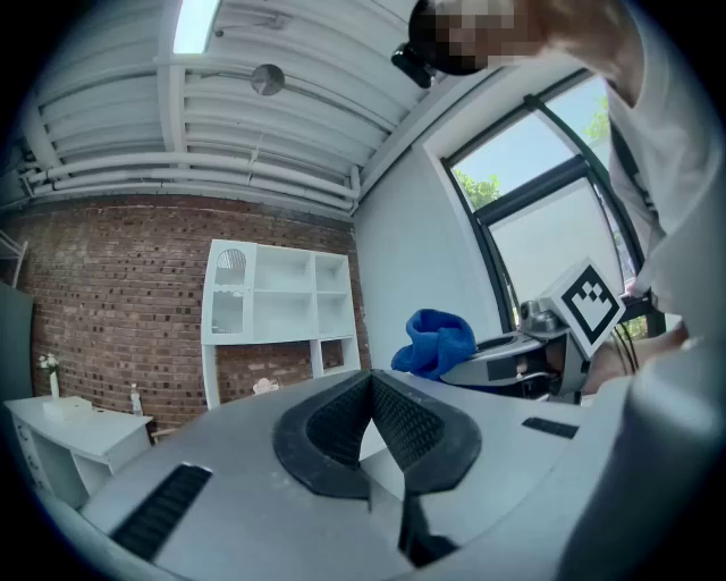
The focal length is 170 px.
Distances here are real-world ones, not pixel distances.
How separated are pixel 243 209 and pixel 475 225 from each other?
1895mm

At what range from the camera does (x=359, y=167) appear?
62.22 inches

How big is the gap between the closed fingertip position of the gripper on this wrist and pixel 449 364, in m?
0.074

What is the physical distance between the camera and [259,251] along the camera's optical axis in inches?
41.43

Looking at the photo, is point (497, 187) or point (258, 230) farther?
point (258, 230)

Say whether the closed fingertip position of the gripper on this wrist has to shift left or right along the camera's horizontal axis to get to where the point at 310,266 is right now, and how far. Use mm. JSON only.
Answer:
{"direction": "left", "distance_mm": 419}

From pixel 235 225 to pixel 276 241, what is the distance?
0.388 m

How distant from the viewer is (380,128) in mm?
1191

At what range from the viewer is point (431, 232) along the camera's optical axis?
1.095 metres

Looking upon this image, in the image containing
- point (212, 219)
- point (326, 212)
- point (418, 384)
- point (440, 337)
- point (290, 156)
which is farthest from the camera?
point (326, 212)

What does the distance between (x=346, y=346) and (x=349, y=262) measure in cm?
86.7

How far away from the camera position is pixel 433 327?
17.6cm

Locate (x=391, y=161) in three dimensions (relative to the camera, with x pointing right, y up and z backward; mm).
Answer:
(233, 1167, -1360)

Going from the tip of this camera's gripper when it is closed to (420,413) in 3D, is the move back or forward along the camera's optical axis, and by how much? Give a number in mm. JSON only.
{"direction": "back", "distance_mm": 48}

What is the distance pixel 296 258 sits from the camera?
4.073 feet

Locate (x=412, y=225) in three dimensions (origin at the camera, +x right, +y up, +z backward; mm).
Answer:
(348, 479, -1236)

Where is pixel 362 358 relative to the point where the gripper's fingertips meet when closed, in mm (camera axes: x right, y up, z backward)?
(-47, -605, -1432)

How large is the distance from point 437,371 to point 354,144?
185.1 cm

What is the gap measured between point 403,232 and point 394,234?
0.101m

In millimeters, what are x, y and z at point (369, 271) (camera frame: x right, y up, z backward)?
(26, 160, -1659)

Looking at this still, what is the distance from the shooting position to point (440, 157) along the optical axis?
1174mm

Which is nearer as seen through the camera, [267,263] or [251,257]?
[251,257]

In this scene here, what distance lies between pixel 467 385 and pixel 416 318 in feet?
0.275

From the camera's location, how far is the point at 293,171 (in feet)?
3.752

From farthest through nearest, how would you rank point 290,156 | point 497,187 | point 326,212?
point 326,212 → point 290,156 → point 497,187

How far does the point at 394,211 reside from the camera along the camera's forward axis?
4.590 feet

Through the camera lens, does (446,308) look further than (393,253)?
No
